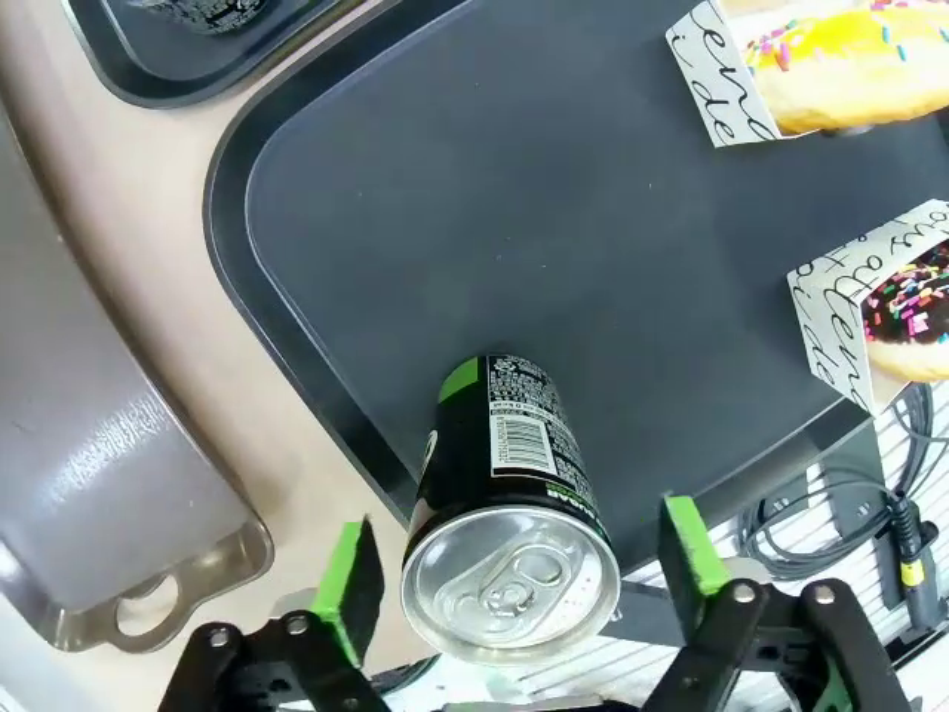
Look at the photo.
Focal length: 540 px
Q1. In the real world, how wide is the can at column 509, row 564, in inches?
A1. Approximately 2in

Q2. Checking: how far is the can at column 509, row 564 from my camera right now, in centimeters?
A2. Approximately 12cm

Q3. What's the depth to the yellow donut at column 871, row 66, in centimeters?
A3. Approximately 10cm

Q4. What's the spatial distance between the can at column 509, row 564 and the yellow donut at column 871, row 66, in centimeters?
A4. Approximately 16cm

